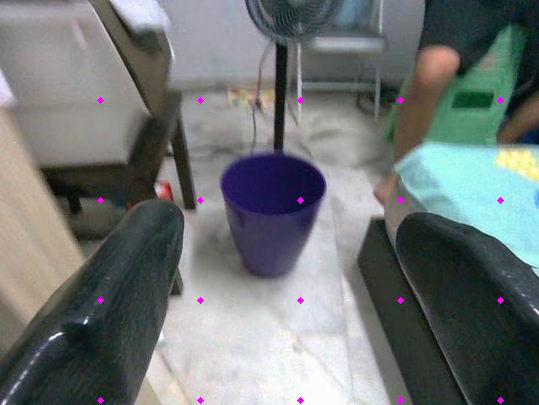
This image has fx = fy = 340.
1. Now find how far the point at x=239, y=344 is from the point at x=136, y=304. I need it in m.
Approximately 0.886 meters.
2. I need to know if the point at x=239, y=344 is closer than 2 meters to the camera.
Yes.
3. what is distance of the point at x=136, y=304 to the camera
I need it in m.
Approximately 0.067 meters.
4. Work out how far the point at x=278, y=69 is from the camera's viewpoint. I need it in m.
Approximately 1.066 meters.
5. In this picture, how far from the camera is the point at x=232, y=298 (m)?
Approximately 0.979 meters.
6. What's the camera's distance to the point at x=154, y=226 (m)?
Approximately 0.081 meters.
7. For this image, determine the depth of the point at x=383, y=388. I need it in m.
Approximately 0.814 meters.
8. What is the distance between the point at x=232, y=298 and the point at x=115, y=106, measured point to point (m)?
Approximately 0.602 meters.
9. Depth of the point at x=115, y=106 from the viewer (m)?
Approximately 0.620 meters.
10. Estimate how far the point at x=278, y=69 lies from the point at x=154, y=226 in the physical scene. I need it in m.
Approximately 1.075 meters.
